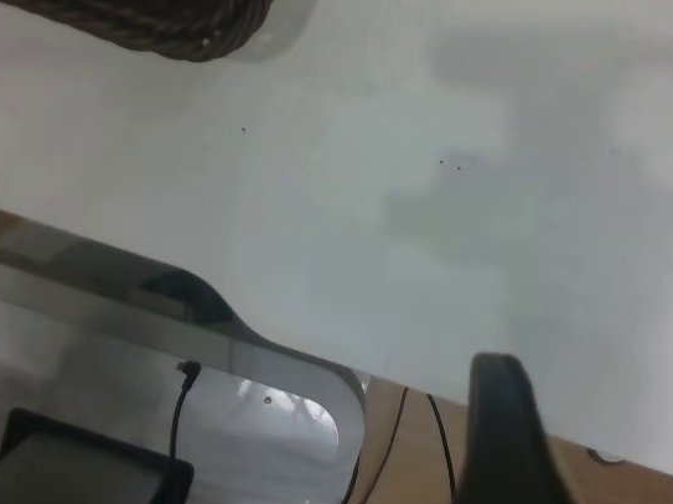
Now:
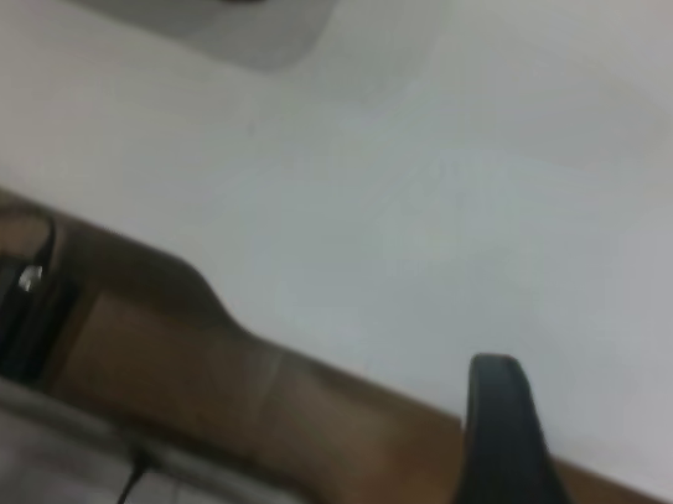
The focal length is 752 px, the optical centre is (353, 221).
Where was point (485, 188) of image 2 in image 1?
[508, 182]
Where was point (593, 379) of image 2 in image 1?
[616, 375]
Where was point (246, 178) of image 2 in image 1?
[244, 184]
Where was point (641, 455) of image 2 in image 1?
[659, 442]
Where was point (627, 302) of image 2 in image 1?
[659, 298]
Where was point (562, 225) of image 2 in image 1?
[593, 219]
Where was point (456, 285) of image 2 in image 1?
[476, 287]
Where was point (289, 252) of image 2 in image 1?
[299, 260]
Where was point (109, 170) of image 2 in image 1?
[99, 181]
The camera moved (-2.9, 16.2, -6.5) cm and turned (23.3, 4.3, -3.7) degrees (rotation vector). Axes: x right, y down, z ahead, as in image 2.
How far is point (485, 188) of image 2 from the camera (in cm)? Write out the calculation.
In image 1: (508, 182)
Lens distortion: small
Corrected for the turn = (508, 182) rotated by (-23.3, -4.3, 3.7) degrees = (450, 507)
Disparity in y = 507 - 188 = 319 px
Pixels from centre = 507 - 221 = 286 px
Depth = (focal length · move down - pixels from centre · move ahead) / disparity = (752 · 16.2 - 286 · (-6.5)) / 319 = (12182.4 - (-1859)) / 319 = 14041.4 / 319 = 44.0 cm
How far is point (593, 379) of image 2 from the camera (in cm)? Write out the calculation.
In image 1: (616, 375)
Lens distortion: small
Corrected for the turn = (616, 375) rotated by (-23.3, -4.3, 3.7) degrees = (575, 755)
Disparity in y = 755 - 379 = 376 px
Pixels from centre = 755 - 221 = 534 px
Depth = (focal length · move down - pixels from centre · move ahead) / disparity = (752 · 16.2 - 534 · (-6.5)) / 376 = (12182.4 - (-3471)) / 376 = 15653.4 / 376 = 41.6 cm
